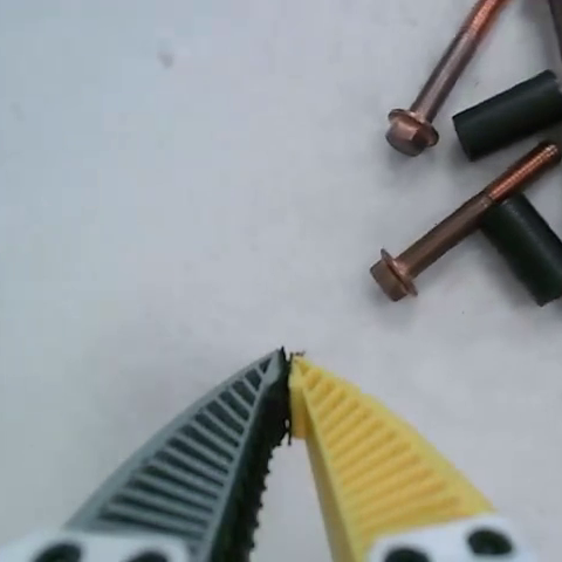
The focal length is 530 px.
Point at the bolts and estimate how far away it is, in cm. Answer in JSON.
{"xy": [464, 220], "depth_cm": 19.0}
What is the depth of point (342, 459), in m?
0.10
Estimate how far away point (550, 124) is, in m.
0.19
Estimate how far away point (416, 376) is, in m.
0.20
